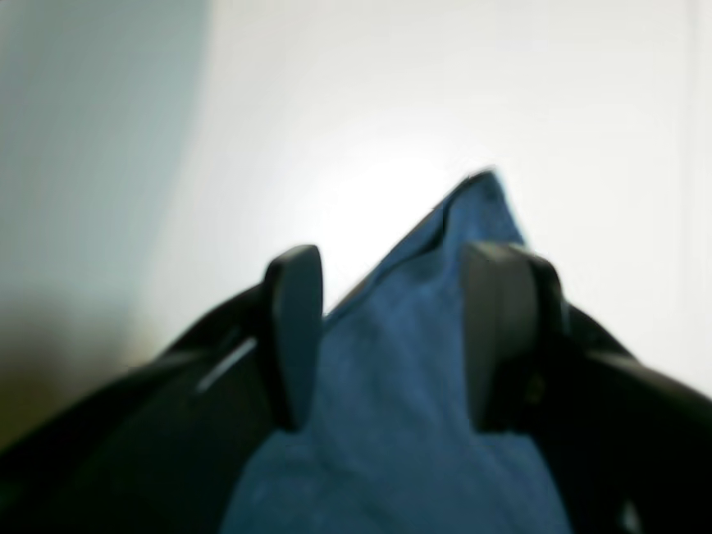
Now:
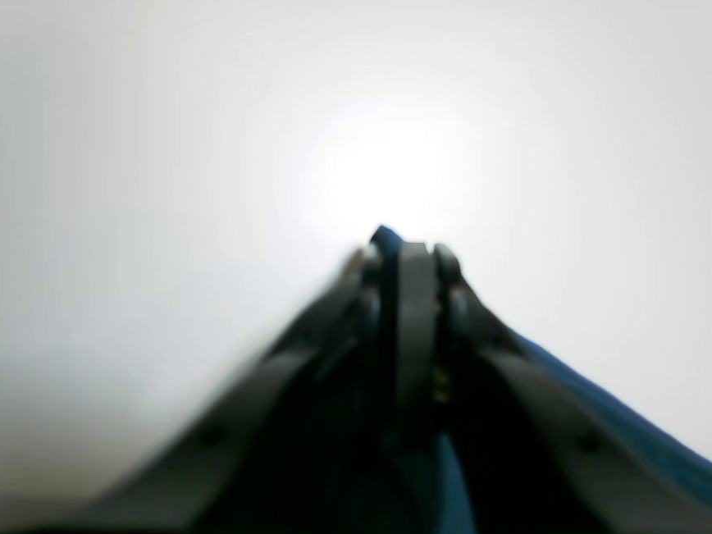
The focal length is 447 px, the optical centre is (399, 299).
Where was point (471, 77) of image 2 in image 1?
[557, 199]
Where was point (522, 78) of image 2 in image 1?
[572, 207]
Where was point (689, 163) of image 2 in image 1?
[618, 266]
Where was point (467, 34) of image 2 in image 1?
[559, 183]
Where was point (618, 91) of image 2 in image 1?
[602, 226]
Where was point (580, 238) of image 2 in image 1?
[577, 278]
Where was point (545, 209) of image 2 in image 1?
[568, 261]
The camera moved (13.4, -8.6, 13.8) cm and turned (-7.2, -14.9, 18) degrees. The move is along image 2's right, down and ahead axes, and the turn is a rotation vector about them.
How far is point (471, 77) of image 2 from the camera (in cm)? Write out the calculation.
Match in image 1: (557, 199)
Lens distortion: small
Without the rotation = (557, 199) rotated by (7.2, 14.9, -18) degrees = (656, 47)
Parallax in x = 656 − 471 = 185 px
Pixels from centre = 656 − 399 = 257 px
Depth = (focal length × move right − pixels from centre × move ahead) / parallax = (447 × 13.4 − 257 × 13.8) / 185 = (5989.8 − 3546.6) / 185 = 2443.2 / 185 = 13.2 cm
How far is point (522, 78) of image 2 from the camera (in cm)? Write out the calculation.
Match in image 1: (572, 207)
Lens distortion: small
Without the rotation = (572, 207) rotated by (7.2, 14.9, -18) degrees = (678, 49)
Parallax in x = 678 − 522 = 156 px
Pixels from centre = 678 − 399 = 279 px
Depth = (focal length × move right − pixels from centre × move ahead) / parallax = (447 × 13.4 − 279 × 13.8) / 156 = (5989.8 − 3850.2) / 156 = 2139.6 / 156 = 13.7 cm
